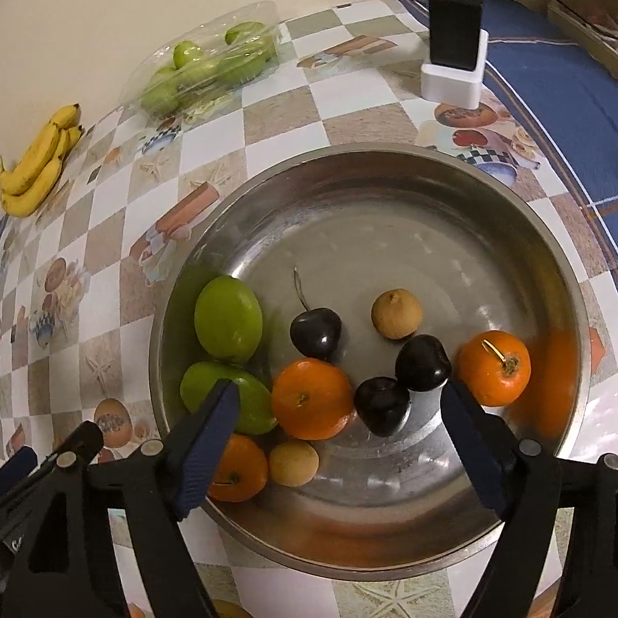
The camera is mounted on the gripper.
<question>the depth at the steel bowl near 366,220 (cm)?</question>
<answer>approx. 19.3 cm</answer>
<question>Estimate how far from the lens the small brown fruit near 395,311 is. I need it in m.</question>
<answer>approx. 0.153 m</answer>
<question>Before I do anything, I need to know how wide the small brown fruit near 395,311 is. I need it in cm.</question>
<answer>approx. 2.5 cm</answer>
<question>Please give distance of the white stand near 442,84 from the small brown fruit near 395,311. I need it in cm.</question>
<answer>approx. 18.7 cm</answer>
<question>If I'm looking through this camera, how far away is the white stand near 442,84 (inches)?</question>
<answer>approx. 7.8 in</answer>
